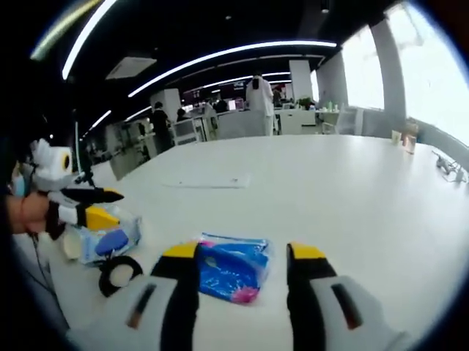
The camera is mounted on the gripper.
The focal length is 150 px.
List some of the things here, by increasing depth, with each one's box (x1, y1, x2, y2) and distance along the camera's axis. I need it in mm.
blue plastic packet: [198, 233, 272, 303]; 189 mm
white chair: [322, 106, 363, 135]; 2036 mm
white chair: [171, 119, 200, 146]; 2720 mm
green potted plant: [297, 97, 312, 110]; 2795 mm

